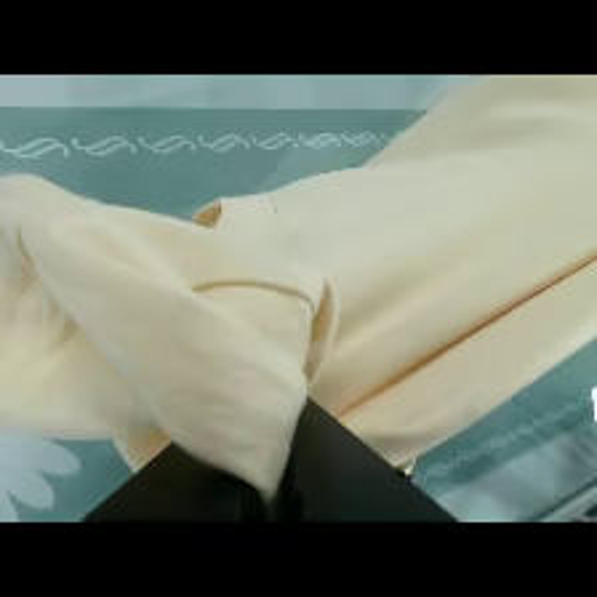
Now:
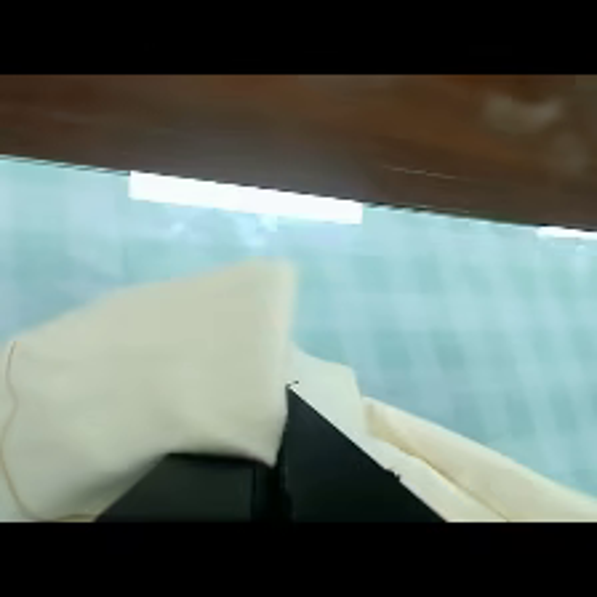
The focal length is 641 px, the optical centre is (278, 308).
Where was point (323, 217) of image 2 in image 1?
out of view
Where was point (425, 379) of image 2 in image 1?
out of view
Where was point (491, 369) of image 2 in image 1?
out of view
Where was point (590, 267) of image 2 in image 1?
out of view
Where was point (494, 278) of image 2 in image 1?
out of view
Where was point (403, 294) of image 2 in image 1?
out of view
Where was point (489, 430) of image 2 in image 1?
out of view
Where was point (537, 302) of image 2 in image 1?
out of view
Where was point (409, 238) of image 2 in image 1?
out of view
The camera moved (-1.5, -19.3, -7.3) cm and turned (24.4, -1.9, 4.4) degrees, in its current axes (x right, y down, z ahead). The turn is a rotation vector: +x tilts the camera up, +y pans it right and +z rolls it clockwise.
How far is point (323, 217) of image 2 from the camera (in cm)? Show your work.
In image 1: out of view, so can't triangulate
Depth ≈ 63.1 cm
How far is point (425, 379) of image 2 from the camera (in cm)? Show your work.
In image 1: out of view, so can't triangulate
Depth ≈ 61.6 cm
